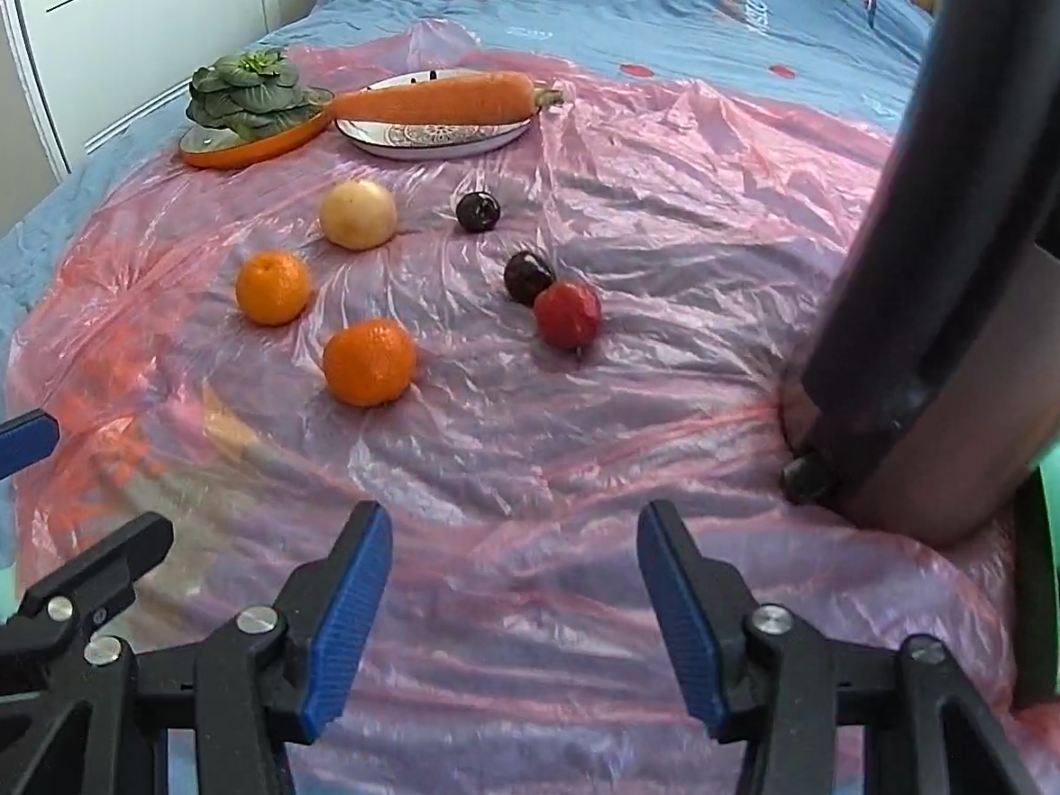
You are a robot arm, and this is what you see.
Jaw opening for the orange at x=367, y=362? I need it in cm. 5
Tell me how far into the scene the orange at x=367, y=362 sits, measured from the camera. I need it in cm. 25
